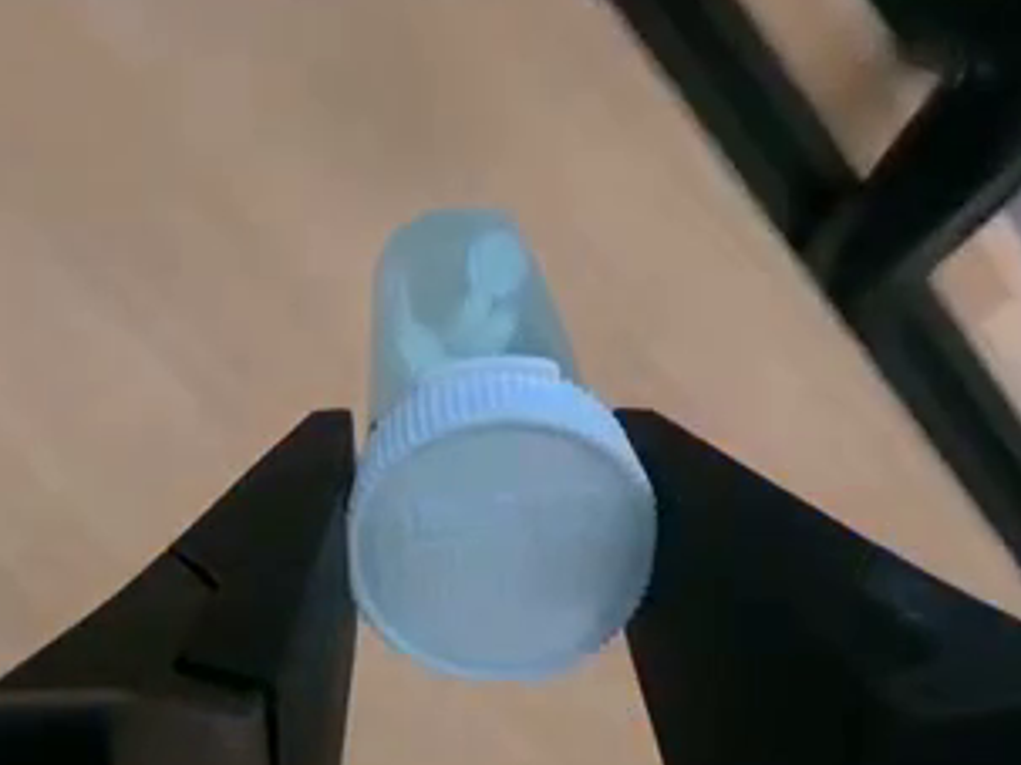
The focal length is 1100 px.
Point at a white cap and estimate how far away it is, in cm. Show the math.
Location: (503, 507)
Opposite edges: (502, 358), (502, 675)
Apparent size = 675 - 358 = 317 px
Real size: about 2.7 cm
Depth = focal length * real size / apparent size = 1100 * 2.7 / 317 = 9.4 cm
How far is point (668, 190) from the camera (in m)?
0.172
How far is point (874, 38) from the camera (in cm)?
20.8
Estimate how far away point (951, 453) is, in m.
0.222
